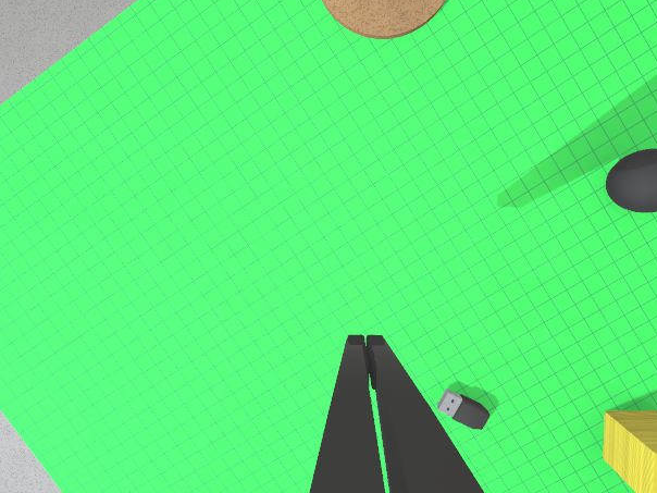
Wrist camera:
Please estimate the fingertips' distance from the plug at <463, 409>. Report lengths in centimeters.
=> 13.0 cm
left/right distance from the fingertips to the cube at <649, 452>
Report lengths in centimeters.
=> right 18.2 cm
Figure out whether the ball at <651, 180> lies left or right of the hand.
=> right
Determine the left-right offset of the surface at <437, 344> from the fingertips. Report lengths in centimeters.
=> right 5.9 cm
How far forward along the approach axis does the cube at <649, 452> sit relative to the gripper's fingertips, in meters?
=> 0.038 m
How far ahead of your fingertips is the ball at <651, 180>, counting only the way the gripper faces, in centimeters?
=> 3.4 cm
